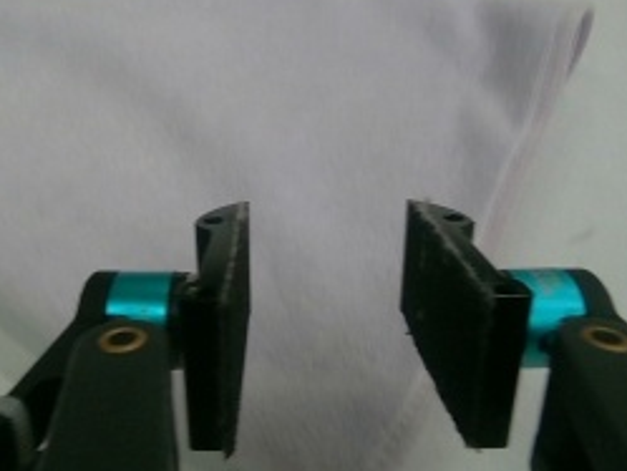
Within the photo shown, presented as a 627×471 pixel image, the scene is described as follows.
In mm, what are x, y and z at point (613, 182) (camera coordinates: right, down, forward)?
(98, -17, 188)

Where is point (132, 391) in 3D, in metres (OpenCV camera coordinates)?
(-0.020, 0.017, 0.059)

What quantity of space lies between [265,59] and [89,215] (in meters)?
0.099

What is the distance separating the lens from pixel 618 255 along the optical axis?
16.9 cm

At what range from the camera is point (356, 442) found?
0.134 m

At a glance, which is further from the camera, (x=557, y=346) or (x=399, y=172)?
(x=399, y=172)

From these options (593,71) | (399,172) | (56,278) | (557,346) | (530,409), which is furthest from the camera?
(593,71)

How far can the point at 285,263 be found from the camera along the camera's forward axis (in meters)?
0.165

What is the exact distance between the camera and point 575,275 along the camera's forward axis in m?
0.084

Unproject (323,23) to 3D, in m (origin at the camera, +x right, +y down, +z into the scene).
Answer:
(0.004, -0.093, 0.239)

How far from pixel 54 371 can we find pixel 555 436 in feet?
0.210

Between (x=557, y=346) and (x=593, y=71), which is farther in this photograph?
(x=593, y=71)

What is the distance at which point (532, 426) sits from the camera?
123 mm

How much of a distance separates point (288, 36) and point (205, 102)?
0.174 ft

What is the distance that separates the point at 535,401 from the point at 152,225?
0.118 meters

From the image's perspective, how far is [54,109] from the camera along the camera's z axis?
8.09 inches

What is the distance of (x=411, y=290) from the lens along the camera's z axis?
0.103 meters

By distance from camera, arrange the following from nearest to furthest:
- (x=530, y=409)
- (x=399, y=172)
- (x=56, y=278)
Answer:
1. (x=530, y=409)
2. (x=56, y=278)
3. (x=399, y=172)

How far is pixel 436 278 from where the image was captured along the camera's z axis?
9.2cm

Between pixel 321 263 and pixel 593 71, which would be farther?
pixel 593 71

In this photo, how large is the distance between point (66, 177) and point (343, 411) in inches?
4.82

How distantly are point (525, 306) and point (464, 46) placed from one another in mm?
182

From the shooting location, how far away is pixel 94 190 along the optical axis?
0.181 m
